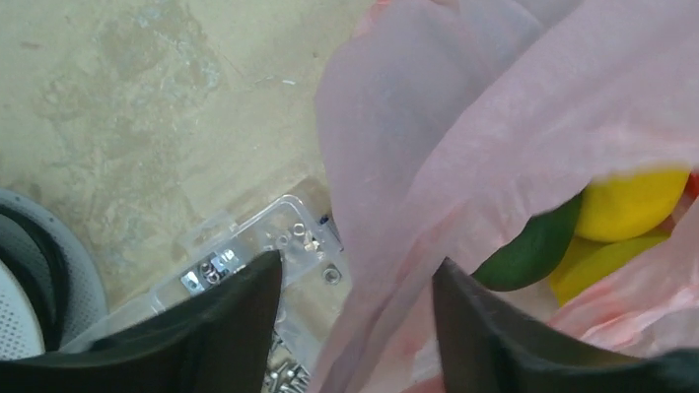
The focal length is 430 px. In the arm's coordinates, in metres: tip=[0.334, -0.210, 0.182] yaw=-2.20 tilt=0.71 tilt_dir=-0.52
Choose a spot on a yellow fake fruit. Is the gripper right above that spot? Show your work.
Yellow fake fruit: pixel (628, 204)
Where the gripper would land: (387, 195)
Offset right in the image ≈ 0.153 m
Offset up in the image ≈ 0.002 m
Image right, in the arm's axes = (cos(yaw), sin(yaw)) = (cos(-2.20), sin(-2.20)) = (-0.589, -0.808)
Image up, in the arm's axes = (-sin(yaw), cos(yaw)) = (0.808, -0.589)
Move = offset right × image right + offset up × image up = 0.153 × (-0.589, -0.808) + 0.002 × (0.808, -0.589) = (-0.089, -0.125) m
Goal = tip + move = (0.334, -0.210) + (-0.089, -0.125) = (0.245, -0.335) m
Distance to move = √((-0.089)² + (-0.125)²) = 0.153 m
Lined up (within 0.02 m)? 0.153 ≥ 0.02, so no
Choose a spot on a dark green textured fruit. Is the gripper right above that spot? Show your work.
Dark green textured fruit: pixel (524, 262)
Where the gripper would land: (387, 195)
Offset right in the image ≈ 0.090 m
Offset up in the image ≈ -0.035 m
Image right, in the arm's axes = (cos(yaw), sin(yaw)) = (cos(-2.20), sin(-2.20)) = (-0.589, -0.808)
Image up, in the arm's axes = (-sin(yaw), cos(yaw)) = (0.808, -0.589)
Move = offset right × image right + offset up × image up = 0.090 × (-0.589, -0.808) + (-0.035) × (0.808, -0.589) = (-0.081, -0.052) m
Goal = tip + move = (0.334, -0.210) + (-0.081, -0.052) = (0.253, -0.262) m
Distance to move = √((-0.081)² + (-0.052)²) = 0.096 m
Lined up (within 0.02 m)? 0.096 ≥ 0.02, so no
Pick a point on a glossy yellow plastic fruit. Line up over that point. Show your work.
Glossy yellow plastic fruit: pixel (599, 262)
Where the gripper would land: (387, 195)
Offset right in the image ≈ 0.141 m
Offset up in the image ≈ -0.037 m
Image right, in the arm's axes = (cos(yaw), sin(yaw)) = (cos(-2.20), sin(-2.20)) = (-0.589, -0.808)
Image up, in the arm's axes = (-sin(yaw), cos(yaw)) = (0.808, -0.589)
Move = offset right × image right + offset up × image up = 0.141 × (-0.589, -0.808) + (-0.037) × (0.808, -0.589) = (-0.113, -0.092) m
Goal = tip + move = (0.334, -0.210) + (-0.113, -0.092) = (0.221, -0.302) m
Distance to move = √((-0.113)² + (-0.092)²) = 0.146 m
Lined up before moving (within 0.02 m)? 0.146 ≥ 0.02, so no
